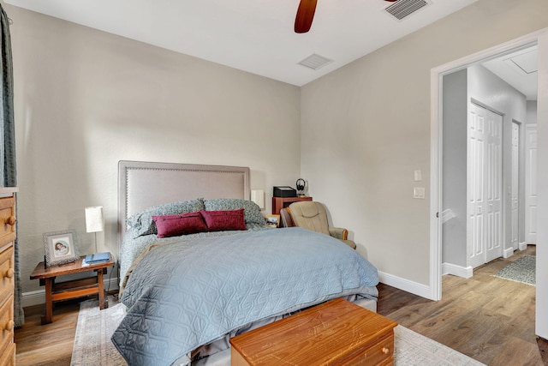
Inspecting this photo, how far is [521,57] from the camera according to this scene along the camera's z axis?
3.46 m

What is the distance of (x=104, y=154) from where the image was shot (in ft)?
9.78

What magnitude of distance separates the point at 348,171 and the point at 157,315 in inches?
119

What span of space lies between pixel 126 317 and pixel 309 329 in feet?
3.42

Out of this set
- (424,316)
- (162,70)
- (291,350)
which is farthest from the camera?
(162,70)

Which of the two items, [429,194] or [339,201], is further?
[339,201]

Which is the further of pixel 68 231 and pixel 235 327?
pixel 68 231

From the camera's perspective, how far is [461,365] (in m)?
1.79

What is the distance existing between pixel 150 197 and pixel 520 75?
227 inches

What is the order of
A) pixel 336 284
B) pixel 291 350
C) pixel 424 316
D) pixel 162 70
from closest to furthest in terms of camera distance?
pixel 291 350 < pixel 336 284 < pixel 424 316 < pixel 162 70

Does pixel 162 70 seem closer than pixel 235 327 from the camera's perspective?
No

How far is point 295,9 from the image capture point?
253cm

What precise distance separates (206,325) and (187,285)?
24 centimetres

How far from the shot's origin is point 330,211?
4035 millimetres

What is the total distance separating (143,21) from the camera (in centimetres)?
278

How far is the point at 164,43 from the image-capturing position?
3234 millimetres

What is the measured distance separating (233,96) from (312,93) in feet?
4.50

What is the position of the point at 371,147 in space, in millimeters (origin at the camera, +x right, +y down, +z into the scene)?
(1286, -464, 3426)

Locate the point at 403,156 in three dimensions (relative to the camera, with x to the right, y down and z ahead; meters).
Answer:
(1.53, -0.31, 3.06)

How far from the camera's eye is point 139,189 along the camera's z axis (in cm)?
312

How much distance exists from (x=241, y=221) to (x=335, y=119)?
2.15 metres

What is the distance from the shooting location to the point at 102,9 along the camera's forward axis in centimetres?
260

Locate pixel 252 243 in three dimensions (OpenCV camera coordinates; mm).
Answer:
(-176, 482, 2084)
